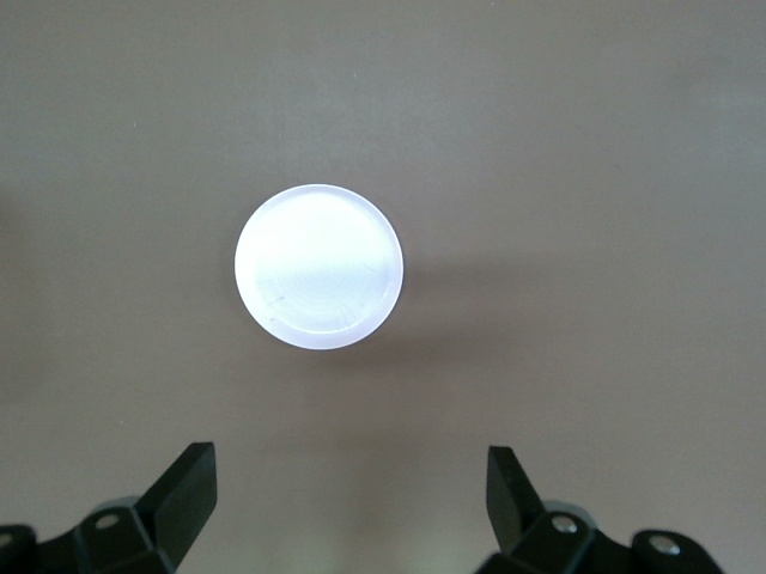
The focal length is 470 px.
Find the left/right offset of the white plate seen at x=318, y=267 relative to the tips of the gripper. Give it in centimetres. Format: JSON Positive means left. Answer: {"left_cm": 6.2}
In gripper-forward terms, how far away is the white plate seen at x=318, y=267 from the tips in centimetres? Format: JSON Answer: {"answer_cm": 37.3}
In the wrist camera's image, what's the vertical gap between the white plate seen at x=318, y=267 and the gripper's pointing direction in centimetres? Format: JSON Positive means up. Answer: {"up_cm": 4.2}
